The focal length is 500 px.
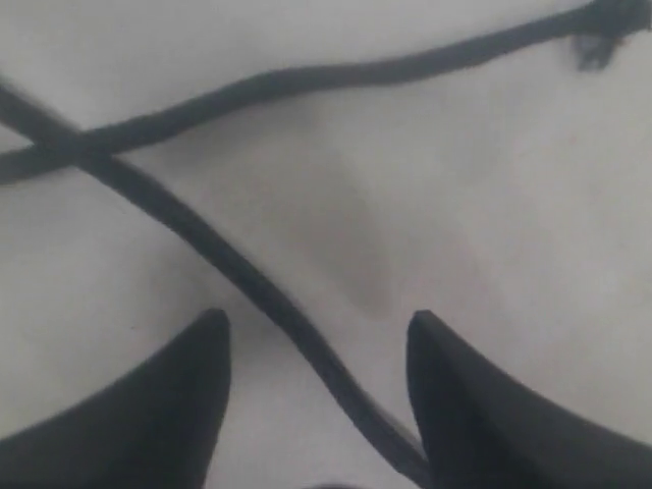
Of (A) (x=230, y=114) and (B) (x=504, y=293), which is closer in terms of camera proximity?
(A) (x=230, y=114)

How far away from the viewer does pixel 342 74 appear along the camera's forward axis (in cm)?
14.0

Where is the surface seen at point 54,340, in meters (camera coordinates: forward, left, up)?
(0.132, 0.070, -0.031)

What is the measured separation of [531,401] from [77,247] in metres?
0.111

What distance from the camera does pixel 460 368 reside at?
8.8 centimetres

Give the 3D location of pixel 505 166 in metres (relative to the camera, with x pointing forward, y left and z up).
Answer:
(0.153, -0.055, 0.017)

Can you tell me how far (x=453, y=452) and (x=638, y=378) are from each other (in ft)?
0.397

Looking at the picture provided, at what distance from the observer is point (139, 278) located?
13.4 centimetres

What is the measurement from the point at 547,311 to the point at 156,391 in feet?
0.420

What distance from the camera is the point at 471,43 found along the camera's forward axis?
14.6 centimetres

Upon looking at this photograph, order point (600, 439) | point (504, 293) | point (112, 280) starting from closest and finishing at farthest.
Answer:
1. point (600, 439)
2. point (112, 280)
3. point (504, 293)

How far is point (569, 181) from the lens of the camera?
15.8cm

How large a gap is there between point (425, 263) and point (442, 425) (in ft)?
0.206

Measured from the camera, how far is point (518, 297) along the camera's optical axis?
159mm

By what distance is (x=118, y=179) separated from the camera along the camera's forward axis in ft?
0.430

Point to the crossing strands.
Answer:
[235, 269]

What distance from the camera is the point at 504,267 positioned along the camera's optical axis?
0.157m

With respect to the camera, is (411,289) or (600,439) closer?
(600,439)
